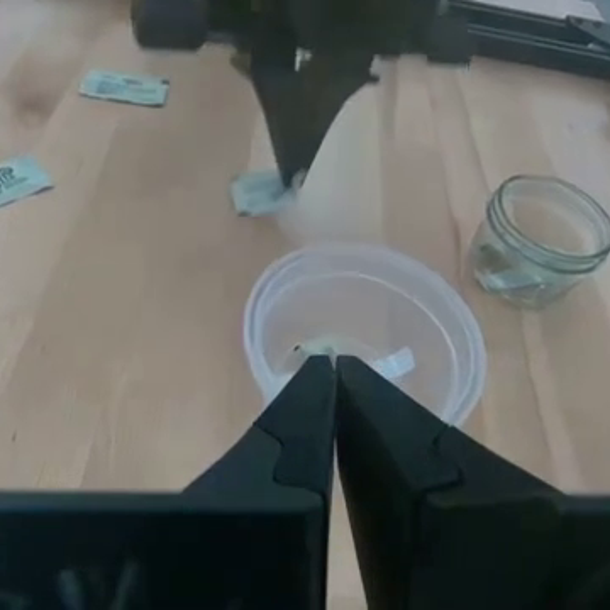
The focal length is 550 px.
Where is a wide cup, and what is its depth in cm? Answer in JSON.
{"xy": [363, 322], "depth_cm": 29.5}
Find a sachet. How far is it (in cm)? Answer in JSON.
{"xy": [263, 194], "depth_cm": 36.4}
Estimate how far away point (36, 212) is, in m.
0.326
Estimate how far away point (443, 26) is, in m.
0.294
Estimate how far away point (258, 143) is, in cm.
39.8
